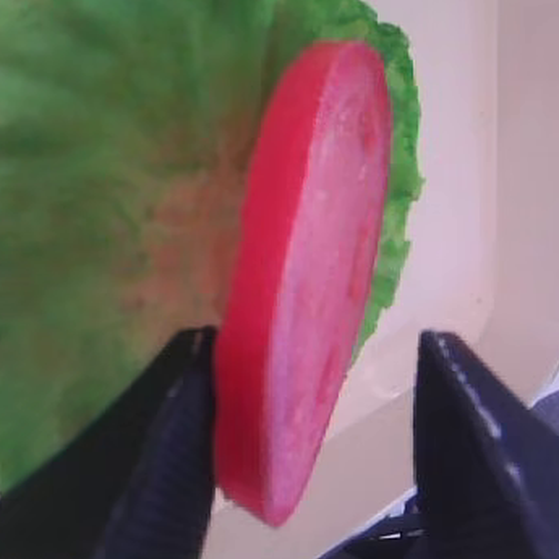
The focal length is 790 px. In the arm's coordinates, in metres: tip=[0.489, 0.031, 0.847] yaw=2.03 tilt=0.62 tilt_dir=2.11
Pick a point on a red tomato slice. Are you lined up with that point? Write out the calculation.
Red tomato slice: pixel (303, 311)
Spot straight below the gripper: (182, 261)
Offset right in the picture ≈ -0.007 m (as if seen from straight overhead; perspective puts the point's pixel right of the landing spot)
Offset up in the picture ≈ 0.013 m (as if seen from straight overhead; perspective puts the point's pixel below the landing spot)
Picture right, in the arm's axes = (cos(yaw), sin(yaw)) = (cos(2.03), sin(2.03)) = (-0.443, 0.896)
Picture up, in the arm's axes = (-sin(yaw), cos(yaw)) = (-0.896, -0.443)
Move = offset right × picture right + offset up × picture up = -0.007 × (-0.443, 0.896) + 0.013 × (-0.896, -0.443) = (-0.009, -0.012) m
Target = tip + move = (0.489, 0.031) + (-0.009, -0.012) = (0.480, 0.019) m
Distance to move = √((-0.009)² + (-0.012)²) = 0.015 m
Lined up (within 0.02 m)? 0.015 < 0.02, so yes
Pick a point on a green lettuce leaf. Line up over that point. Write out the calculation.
Green lettuce leaf: pixel (38, 248)
Spot straight below the gripper: (182, 261)
Offset right in the picture ≈ -0.026 m
Offset up in the picture ≈ 0.010 m
Picture right, in the arm's axes = (cos(yaw), sin(yaw)) = (cos(2.03), sin(2.03)) = (-0.443, 0.896)
Picture up, in the arm's axes = (-sin(yaw), cos(yaw)) = (-0.896, -0.443)
Move = offset right × picture right + offset up × picture up = -0.026 × (-0.443, 0.896) + 0.010 × (-0.896, -0.443) = (0.003, -0.028) m
Target = tip + move = (0.489, 0.031) + (0.003, -0.028) = (0.492, 0.003) m
Distance to move = √(0.003² + (-0.028)²) = 0.028 m
Lined up before the move (within 0.02 m)? 0.028 ≥ 0.02, so no
